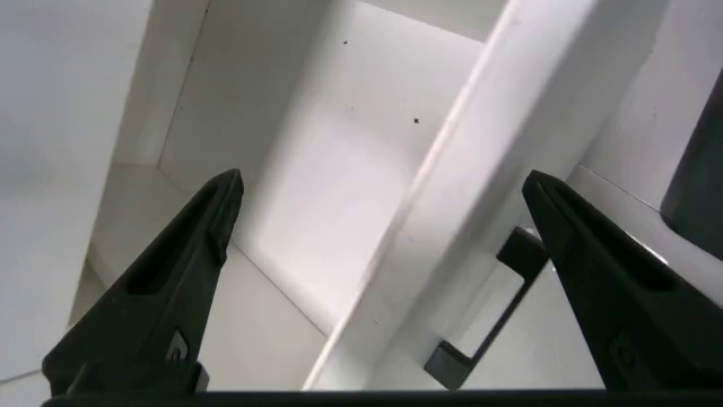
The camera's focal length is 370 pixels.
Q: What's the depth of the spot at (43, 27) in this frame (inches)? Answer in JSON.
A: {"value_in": 6.2}
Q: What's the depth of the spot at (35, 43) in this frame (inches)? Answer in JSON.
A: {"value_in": 6.2}
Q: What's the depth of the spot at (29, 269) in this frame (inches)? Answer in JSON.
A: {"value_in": 8.0}
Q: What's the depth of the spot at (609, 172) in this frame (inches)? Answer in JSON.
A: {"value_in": 13.8}
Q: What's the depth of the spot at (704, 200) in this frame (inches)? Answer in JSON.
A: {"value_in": 12.1}
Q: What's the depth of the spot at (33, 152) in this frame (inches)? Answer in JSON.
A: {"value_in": 7.0}
